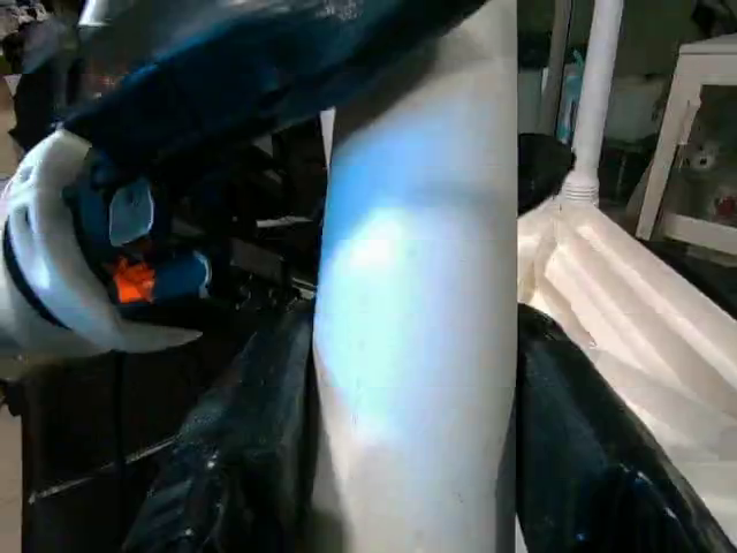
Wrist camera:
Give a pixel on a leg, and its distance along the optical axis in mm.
[415, 289], 84 millimetres
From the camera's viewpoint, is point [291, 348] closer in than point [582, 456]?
no
